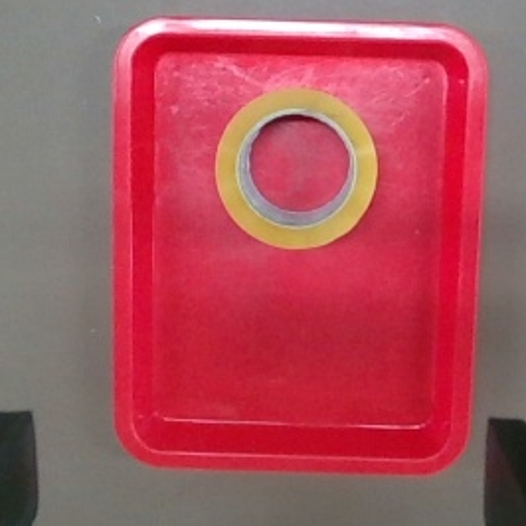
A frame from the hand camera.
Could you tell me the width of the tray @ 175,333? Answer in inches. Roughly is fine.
Somewhere near 10 in.

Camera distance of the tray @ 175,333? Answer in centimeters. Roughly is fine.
59 cm or so.

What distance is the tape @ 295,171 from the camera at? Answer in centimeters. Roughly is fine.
About 58 cm.

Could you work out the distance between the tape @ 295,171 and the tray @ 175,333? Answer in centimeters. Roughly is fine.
Close to 16 cm.

